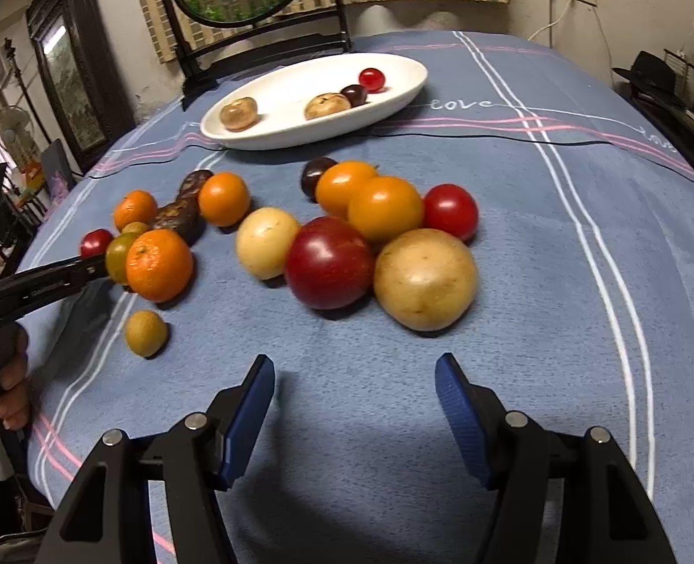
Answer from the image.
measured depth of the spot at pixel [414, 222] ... 141 mm
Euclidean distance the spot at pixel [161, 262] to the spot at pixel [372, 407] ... 139 mm
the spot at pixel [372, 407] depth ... 117 mm
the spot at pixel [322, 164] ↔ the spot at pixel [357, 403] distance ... 150 mm
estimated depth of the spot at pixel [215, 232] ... 208 mm
